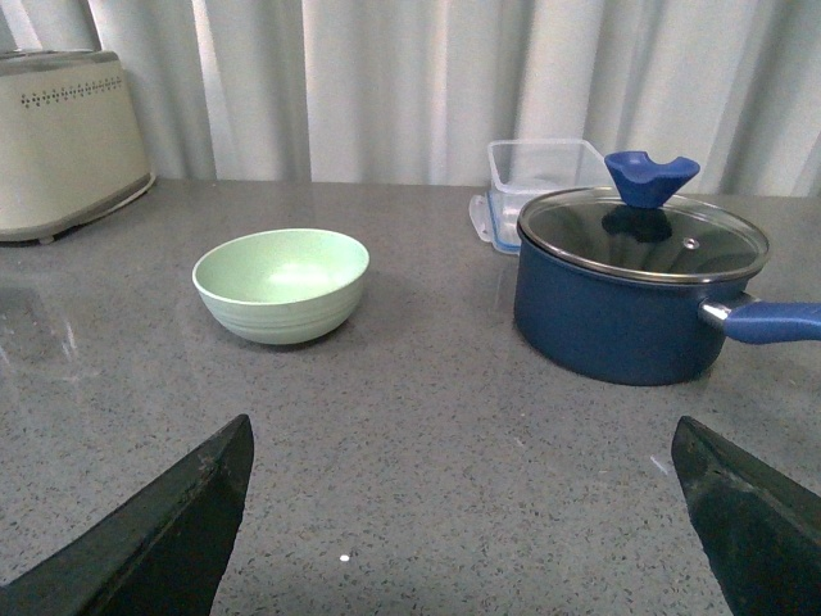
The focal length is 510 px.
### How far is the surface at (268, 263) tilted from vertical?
20°

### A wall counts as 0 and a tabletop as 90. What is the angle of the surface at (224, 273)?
25°

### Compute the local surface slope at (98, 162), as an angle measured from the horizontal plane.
90°

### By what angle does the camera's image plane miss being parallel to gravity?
30°

